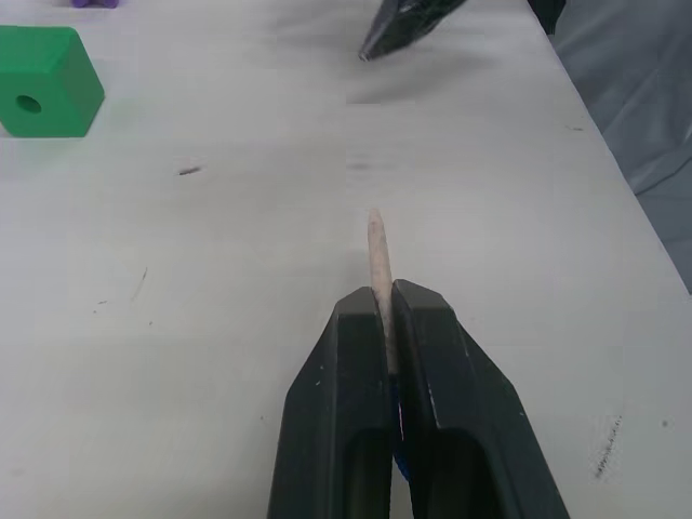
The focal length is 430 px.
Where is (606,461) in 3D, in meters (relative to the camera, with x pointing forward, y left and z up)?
(0.100, -0.062, -0.048)

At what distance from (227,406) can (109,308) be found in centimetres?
4.6

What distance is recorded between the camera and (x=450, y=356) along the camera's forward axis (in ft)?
0.22

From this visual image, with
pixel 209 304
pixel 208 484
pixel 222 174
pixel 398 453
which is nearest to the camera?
pixel 398 453

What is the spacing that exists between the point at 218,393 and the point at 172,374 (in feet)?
0.04

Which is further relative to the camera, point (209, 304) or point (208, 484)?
point (209, 304)

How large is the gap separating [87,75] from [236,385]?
0.14 m

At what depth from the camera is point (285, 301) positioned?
0.12 meters

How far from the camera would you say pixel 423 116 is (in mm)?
176

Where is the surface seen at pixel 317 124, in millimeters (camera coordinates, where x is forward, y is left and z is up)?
(171, 12, 54)

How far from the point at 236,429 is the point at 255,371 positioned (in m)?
0.01

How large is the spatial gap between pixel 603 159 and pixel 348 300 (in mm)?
137

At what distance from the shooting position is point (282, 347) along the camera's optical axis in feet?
0.37

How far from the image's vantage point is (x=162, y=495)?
92 mm

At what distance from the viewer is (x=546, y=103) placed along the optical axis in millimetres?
187

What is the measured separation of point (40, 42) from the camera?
14.6 centimetres

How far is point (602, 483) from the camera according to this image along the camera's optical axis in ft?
0.32

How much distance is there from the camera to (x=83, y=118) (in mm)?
160

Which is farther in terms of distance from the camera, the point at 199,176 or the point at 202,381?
the point at 199,176

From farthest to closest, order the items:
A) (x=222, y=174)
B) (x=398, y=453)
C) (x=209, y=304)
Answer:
1. (x=222, y=174)
2. (x=209, y=304)
3. (x=398, y=453)

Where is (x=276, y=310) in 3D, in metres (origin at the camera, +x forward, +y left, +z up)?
(0.119, 0.020, -0.014)

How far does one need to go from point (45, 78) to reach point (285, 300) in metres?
0.11

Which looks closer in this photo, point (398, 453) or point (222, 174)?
point (398, 453)
